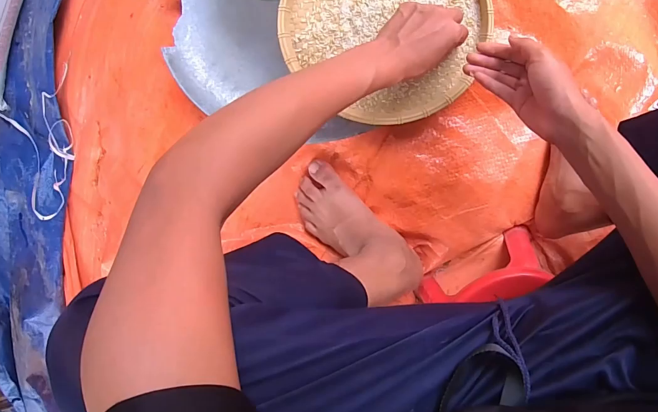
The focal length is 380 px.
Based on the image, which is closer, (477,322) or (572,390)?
(572,390)

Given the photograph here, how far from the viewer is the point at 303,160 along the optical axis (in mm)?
574

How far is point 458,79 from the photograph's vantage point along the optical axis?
18.40 inches

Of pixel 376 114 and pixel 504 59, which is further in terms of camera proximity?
pixel 376 114

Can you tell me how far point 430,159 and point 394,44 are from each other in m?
0.206

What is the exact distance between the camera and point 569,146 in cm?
29.1

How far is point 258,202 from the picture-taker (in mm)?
583

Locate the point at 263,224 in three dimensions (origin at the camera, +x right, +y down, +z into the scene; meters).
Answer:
(-0.104, 0.028, 0.594)

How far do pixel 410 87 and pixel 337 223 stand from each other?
21.2 centimetres

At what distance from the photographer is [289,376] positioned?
0.775 feet

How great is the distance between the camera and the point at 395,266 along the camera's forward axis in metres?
0.488

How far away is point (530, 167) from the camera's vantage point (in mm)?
515

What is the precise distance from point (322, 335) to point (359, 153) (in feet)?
1.061

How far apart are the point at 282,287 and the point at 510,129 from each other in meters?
0.403

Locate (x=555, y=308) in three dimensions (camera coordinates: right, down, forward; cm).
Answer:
(21.7, 10.3, 31.8)

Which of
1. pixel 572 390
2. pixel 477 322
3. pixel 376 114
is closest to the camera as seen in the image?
pixel 572 390

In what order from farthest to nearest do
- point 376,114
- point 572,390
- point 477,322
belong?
point 376,114 → point 477,322 → point 572,390

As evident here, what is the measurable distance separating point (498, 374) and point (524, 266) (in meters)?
0.213

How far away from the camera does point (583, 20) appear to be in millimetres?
427

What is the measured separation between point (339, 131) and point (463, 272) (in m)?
0.294

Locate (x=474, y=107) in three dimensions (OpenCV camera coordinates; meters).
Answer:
(0.207, -0.145, 0.517)

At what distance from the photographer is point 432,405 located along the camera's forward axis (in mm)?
296
